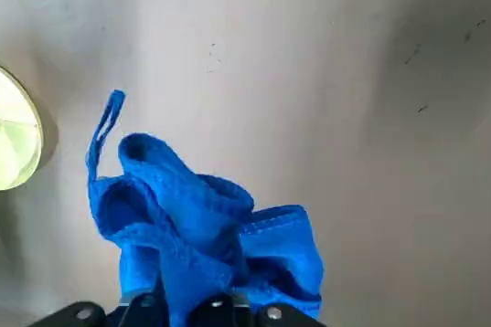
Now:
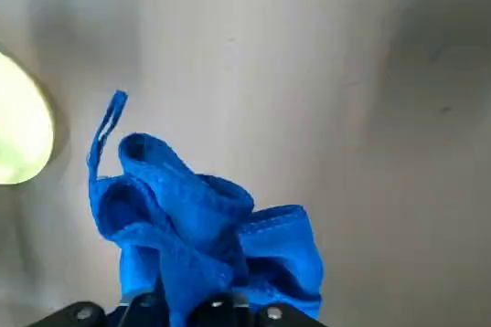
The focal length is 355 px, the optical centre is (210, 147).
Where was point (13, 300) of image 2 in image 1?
[7, 303]
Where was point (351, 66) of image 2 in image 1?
[328, 67]
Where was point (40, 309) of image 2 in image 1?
[35, 312]
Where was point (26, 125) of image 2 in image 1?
[15, 131]
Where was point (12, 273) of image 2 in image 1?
[6, 277]
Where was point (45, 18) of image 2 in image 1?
[30, 27]
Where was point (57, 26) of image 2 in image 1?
[42, 34]
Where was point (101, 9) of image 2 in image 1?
[85, 17]
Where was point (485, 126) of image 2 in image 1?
[458, 123]
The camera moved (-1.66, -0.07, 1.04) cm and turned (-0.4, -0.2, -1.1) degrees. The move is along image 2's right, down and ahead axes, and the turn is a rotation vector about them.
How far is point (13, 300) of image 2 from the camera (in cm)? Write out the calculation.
Match in image 1: (7, 303)
Lens distortion: small
Corrected for the turn = (7, 303) rotated by (0.4, 0.2, 1.1) degrees = (6, 296)
Disparity in x = 6 − 13 = -7 px, too small to triangulate
Estimated depth ≈ 60.1 cm
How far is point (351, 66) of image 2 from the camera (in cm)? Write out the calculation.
Match in image 1: (328, 67)
Lens distortion: small
Corrected for the turn = (328, 67) rotated by (0.4, 0.2, 1.1) degrees = (331, 67)
Disparity in x = 331 − 351 = -20 px
Pixels from centre = 331 − 210 = 121 px
Depth = (focal length × move right − pixels from centre × move ahead) / disparity = (355 × (-1.66) − 121 × 1.04) / (-20) = (-589.3 − 125.84) / (-20) = -715.14 / (-20) = 35.8 cm
